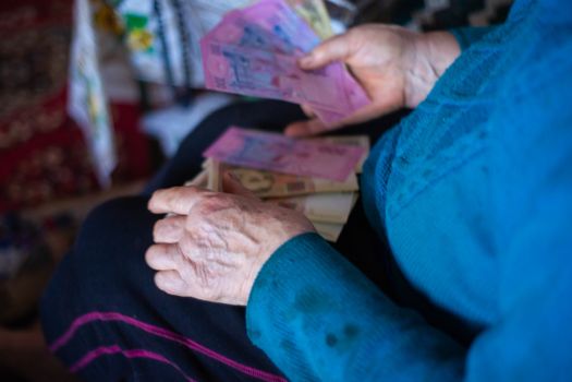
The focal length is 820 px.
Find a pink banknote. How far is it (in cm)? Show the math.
Location: (284, 154)
Opposite edges: (208, 147), (356, 163)
Span in the image = sqrt((356 - 208)^2 + (163 - 147)^2) = 149 px
Physical span: about 12.9 cm
Distance from the camera = focal length * physical span / span in the image = 820 * 12.9 / 149 = 71.0 cm
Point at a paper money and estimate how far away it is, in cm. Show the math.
Location: (279, 78)
Opposite edges: (203, 58), (366, 99)
Span in the image = sqrt((366 - 203)^2 + (99 - 58)^2) = 168 px
Physical span: about 14.2 cm
Distance from the camera = focal length * physical span / span in the image = 820 * 14.2 / 168 = 69.3 cm
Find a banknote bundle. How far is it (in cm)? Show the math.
Location: (291, 172)
Opposite edges: (204, 153), (358, 186)
Span in the image = sqrt((358 - 204)^2 + (186 - 153)^2) = 157 px
Physical span: about 13.4 cm
Distance from the camera = focal length * physical span / span in the image = 820 * 13.4 / 157 = 70.0 cm
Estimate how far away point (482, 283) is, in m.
0.48
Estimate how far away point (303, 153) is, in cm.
71.6
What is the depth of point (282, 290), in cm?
53.1
